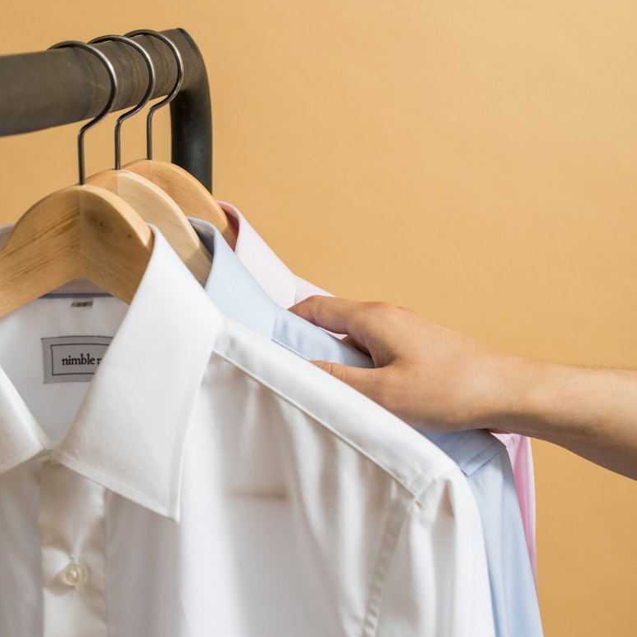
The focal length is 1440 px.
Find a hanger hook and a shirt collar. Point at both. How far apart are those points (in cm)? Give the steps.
Hanger hook: at (110, 97), depth: about 81.9 cm
Shirt collar: at (109, 407), depth: about 82.9 cm
Offset across the image: about 17.7 cm
Depth offset = 82.9 - 81.9 = 1.0 cm
Total distance = sqrt(offset across the image^2 + depth offset^2) = sqrt(17.7^2 + 1.0^2) = 17.7 cm
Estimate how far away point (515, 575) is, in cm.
90.1
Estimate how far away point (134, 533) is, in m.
0.884
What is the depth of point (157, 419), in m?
0.830
